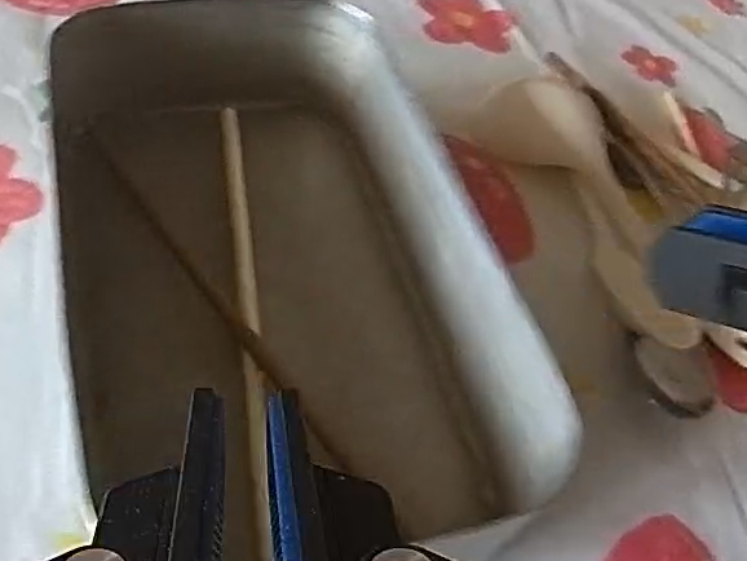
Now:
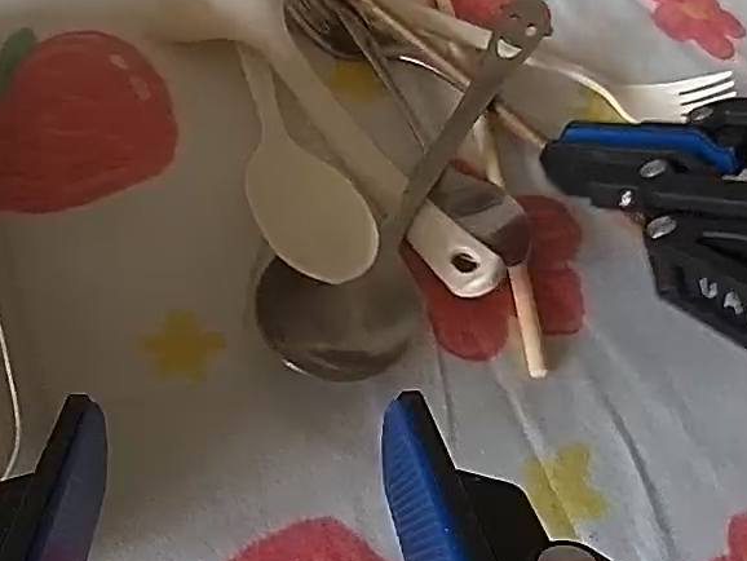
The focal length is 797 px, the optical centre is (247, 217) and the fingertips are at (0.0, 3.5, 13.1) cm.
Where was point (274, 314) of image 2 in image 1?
[634, 369]
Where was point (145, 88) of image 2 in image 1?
[501, 189]
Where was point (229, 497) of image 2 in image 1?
[609, 497]
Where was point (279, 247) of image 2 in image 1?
[646, 324]
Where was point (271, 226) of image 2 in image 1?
[637, 308]
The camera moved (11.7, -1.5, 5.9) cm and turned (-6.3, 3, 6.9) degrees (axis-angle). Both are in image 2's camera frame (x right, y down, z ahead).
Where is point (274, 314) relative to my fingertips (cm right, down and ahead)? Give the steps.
Match in image 1: (634, 369)
Lens distortion: too large to triangulate
Depth by eye ~ 19.9 cm
Right of the camera = (x - centre x) * depth / focal length = (274 - 247) * 19.9 / 797 = 0.7 cm
Down from the camera = (y - centre y) * depth / focal length = (314 - 217) * 19.9 / 797 = 2.4 cm
From the fingertips = (right, down, depth) - fingertips = (0.7, 2.4, 19.9) - (0.0, 3.5, 13.1) = (0.7, -1.1, 6.8) cm
Would the fingertips close on that exact spot? no
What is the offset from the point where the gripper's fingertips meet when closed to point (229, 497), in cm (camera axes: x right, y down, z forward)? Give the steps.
Match in image 1: (609, 497)
Lens distortion: too large to triangulate
Depth by eye ~ 18.0 cm
Right of the camera ~ -0.4 cm
Down from the camera ~ 6.6 cm
From the fingertips = (right, down, depth) - fingertips = (-0.4, 6.6, 18.0) - (0.0, 3.5, 13.1) = (-0.4, 3.1, 4.9) cm
Would the fingertips close on that exact spot? no
